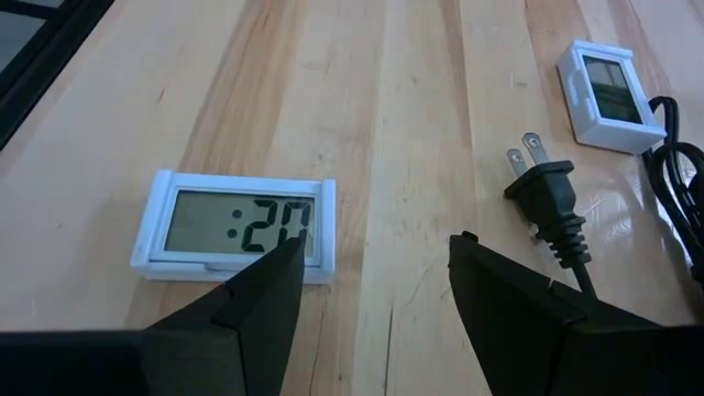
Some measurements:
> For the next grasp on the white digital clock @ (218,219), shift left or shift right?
Left.
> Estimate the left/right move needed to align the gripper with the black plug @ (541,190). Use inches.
2.5 in right.
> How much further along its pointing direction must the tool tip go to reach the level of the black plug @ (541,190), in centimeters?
About 3.6 cm.
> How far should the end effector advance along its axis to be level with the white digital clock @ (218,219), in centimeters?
About 1.5 cm.
